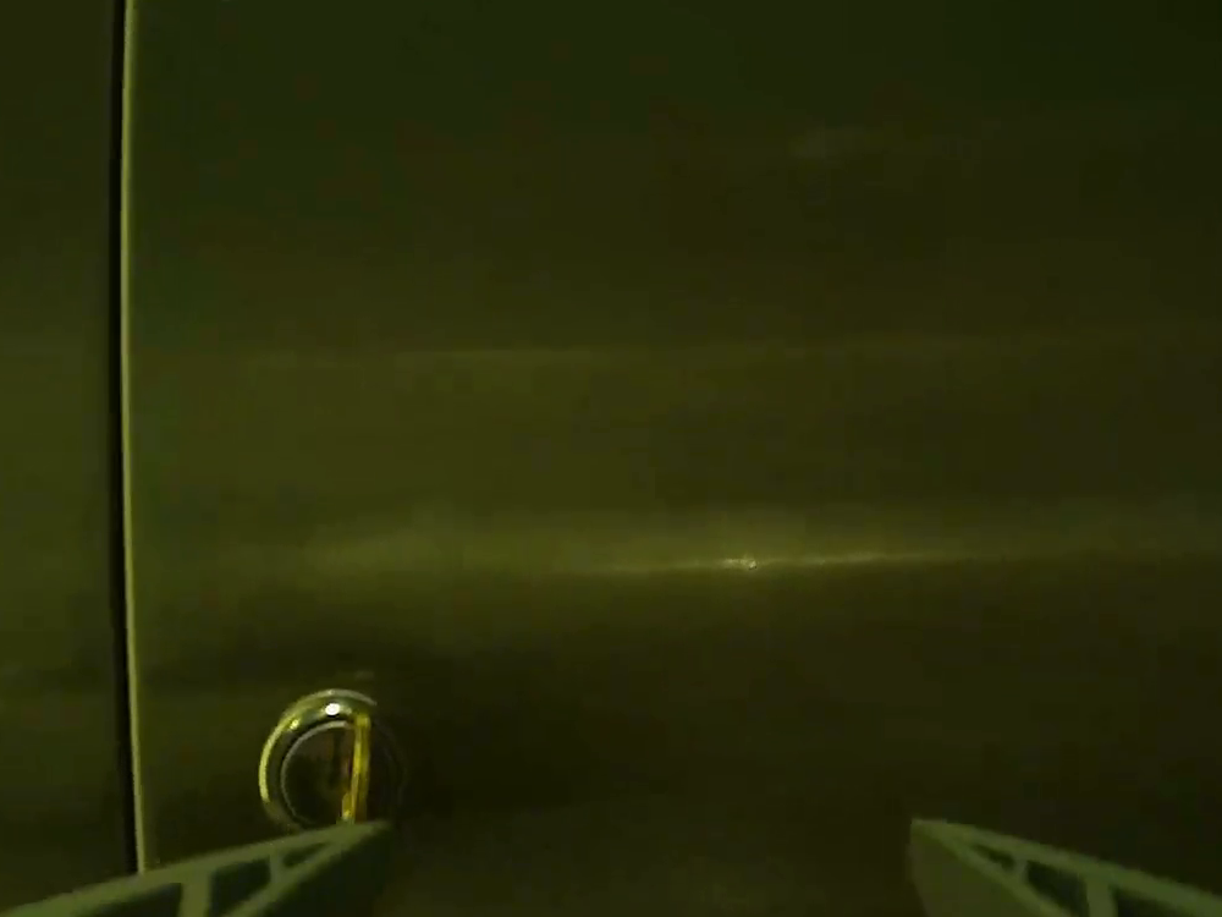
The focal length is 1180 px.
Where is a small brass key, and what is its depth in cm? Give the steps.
Position in the image: (339, 775)
Edges: (258, 771), (391, 747)
Span in the image = √((391 − 258)² + (771 − 747)²) = 135 px
Physical span ≈ 1.8 cm
Depth = focal length × physical span ÷ span in the image = 1180 × 1.8 ÷ 135 = 15.7 cm
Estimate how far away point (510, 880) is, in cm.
16.8
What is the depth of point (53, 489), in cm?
15.0
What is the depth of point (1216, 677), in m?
0.209
